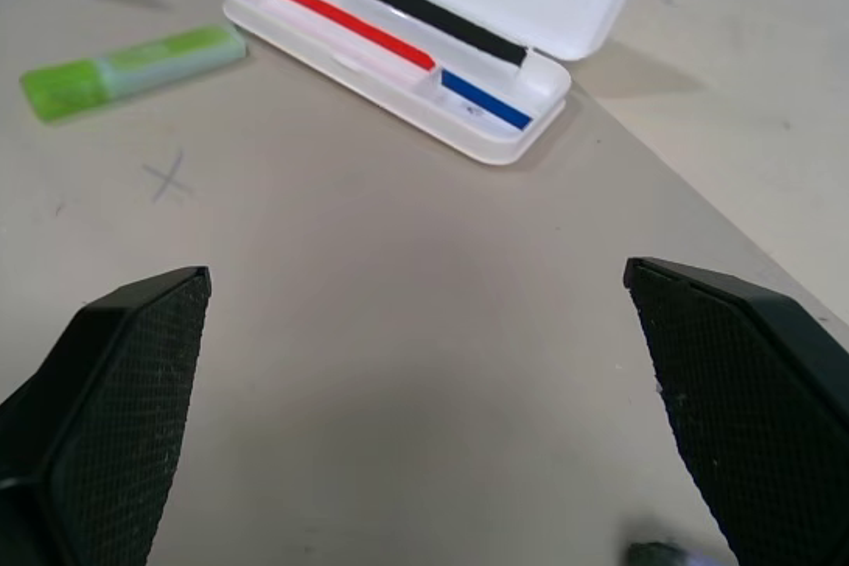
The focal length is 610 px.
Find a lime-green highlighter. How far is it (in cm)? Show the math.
Pixel: (62, 90)
Edges: (30, 100), (239, 33)
Apparent size = √((239 - 30)² + (100 - 33)²) = 219 px
Actual size ≈ 11.1 cm
Distance from the camera = focal length · actual size / apparent size = 610 · 11.1 / 219 = 30.9 cm
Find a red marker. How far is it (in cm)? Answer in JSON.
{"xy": [412, 53], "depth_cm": 32.4}
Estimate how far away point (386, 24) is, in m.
0.36
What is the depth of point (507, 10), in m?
0.34
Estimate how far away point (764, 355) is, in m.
0.07
